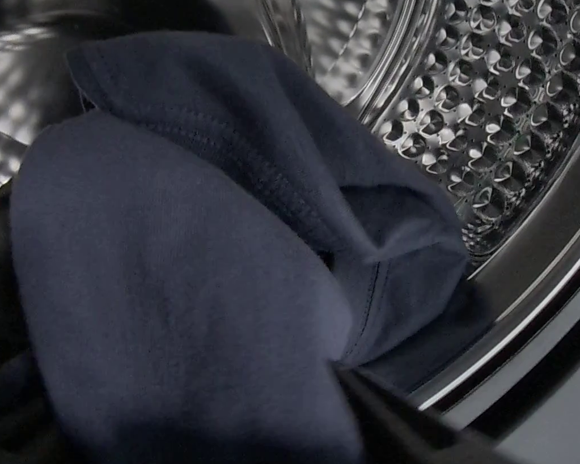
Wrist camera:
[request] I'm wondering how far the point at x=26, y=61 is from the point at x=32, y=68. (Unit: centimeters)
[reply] 0.6
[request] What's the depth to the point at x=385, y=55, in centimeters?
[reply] 26.3
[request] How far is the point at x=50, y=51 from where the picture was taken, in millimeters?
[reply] 119
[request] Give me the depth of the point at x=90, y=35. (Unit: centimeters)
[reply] 12.4
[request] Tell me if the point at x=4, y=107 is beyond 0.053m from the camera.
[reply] Yes
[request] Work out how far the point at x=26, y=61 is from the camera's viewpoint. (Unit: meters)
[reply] 0.117
